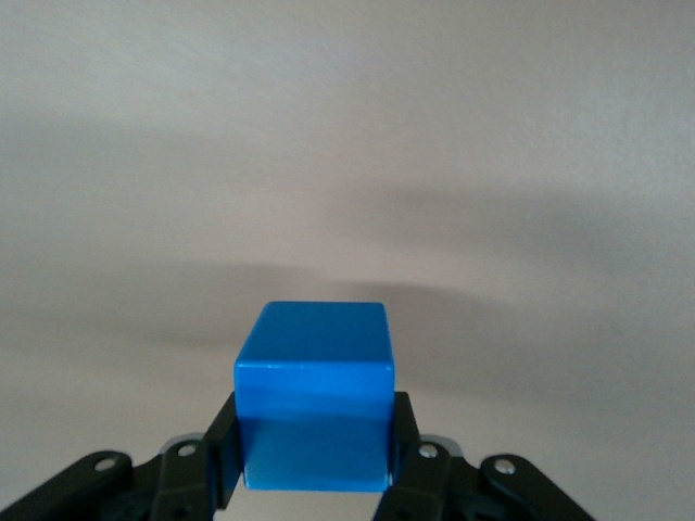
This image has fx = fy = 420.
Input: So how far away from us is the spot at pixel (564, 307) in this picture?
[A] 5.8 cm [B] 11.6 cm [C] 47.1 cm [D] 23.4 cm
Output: [D] 23.4 cm
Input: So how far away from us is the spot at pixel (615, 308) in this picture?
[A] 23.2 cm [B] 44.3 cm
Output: [A] 23.2 cm
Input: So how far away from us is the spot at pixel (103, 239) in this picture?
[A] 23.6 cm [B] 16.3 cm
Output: [A] 23.6 cm
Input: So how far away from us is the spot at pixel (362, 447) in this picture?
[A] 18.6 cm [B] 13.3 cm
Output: [B] 13.3 cm
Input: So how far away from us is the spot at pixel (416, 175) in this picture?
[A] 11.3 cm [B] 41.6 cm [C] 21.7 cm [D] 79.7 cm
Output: [C] 21.7 cm
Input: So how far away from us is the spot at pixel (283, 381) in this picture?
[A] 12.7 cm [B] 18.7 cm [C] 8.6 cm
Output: [A] 12.7 cm
